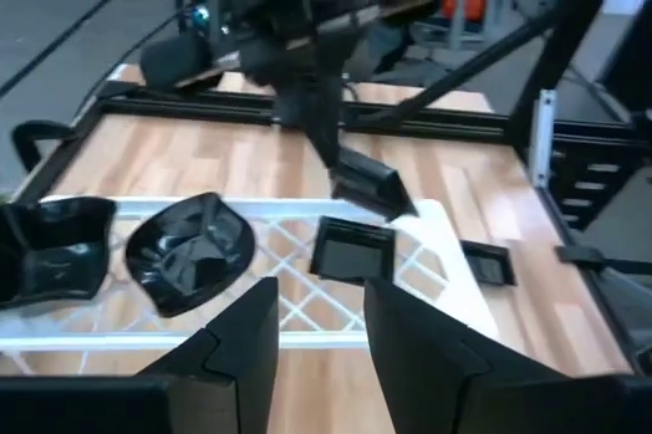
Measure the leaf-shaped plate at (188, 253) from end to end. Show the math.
Real size ≈ 8.9 cm
Edges: (141, 288), (239, 215)
Apparent size = sqrt((239 - 141)^2 + (288 - 215)^2) = 122 px
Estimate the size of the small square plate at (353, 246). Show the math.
Real size ≈ 6.2 cm
Edges: (315, 245), (393, 261)
Apparent size = sqrt((393 - 315)^2 + (261 - 245)^2) = 80 px
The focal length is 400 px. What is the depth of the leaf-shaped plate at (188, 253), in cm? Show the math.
Distance = focal length * real size / apparent size = 400 * 8.9 / 122 = 29.2 cm
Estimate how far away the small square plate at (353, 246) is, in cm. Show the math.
Distance = focal length * real size / apparent size = 400 * 6.2 / 80 = 31.0 cm
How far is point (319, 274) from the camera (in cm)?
30.6
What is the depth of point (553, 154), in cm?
70.5
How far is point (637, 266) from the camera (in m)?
1.570
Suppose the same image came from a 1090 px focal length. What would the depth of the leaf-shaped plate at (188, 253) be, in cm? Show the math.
Distance = focal length * real size / apparent size = 1090 * 8.9 / 122 = 79.5 cm
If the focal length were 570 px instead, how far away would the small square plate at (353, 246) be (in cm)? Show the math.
Distance = focal length * real size / apparent size = 570 * 6.2 / 80 = 44.2 cm
